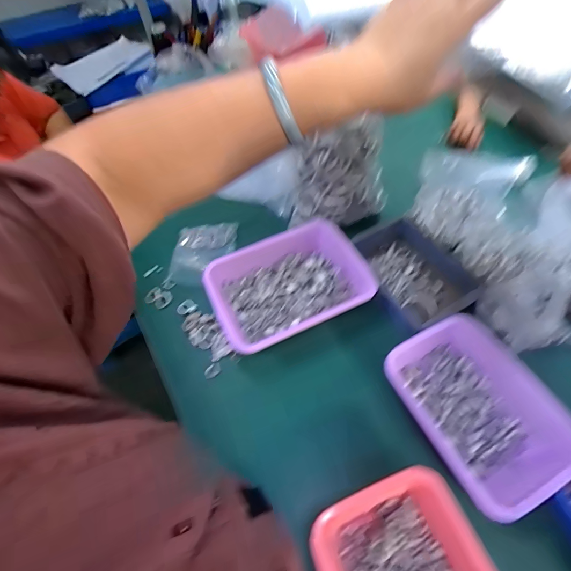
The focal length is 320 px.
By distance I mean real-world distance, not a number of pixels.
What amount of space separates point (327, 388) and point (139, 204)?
49.9 centimetres

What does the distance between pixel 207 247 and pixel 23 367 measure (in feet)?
1.989

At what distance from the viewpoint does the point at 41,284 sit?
0.621 ft

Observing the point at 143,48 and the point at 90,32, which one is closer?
the point at 143,48

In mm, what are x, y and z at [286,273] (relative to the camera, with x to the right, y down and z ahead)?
(3, -25, 699)

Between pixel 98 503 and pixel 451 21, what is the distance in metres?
0.391

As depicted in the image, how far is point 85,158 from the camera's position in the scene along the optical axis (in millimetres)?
219

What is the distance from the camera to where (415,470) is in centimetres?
45.8

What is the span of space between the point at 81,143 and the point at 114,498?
0.742 feet

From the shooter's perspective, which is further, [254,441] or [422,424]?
[254,441]

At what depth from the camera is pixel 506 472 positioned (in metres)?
0.489

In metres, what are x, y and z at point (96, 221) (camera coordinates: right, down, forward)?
(-0.114, -0.039, 0.195)

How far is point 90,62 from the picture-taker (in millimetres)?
1073

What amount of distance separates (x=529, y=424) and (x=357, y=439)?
0.922 feet

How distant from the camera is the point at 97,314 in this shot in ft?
0.819

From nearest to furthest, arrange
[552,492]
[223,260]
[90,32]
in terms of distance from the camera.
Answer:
1. [552,492]
2. [223,260]
3. [90,32]

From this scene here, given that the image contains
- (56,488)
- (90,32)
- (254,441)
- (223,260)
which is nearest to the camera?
(56,488)

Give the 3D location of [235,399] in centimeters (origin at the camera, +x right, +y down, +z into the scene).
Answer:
(-9.7, 22.0, 62.3)

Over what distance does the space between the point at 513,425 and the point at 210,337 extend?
55.5cm

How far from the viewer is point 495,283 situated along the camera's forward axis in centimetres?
60.7

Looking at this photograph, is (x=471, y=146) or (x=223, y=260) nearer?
(x=223, y=260)

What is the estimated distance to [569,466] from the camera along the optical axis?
455 mm

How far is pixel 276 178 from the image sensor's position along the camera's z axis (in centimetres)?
92.3
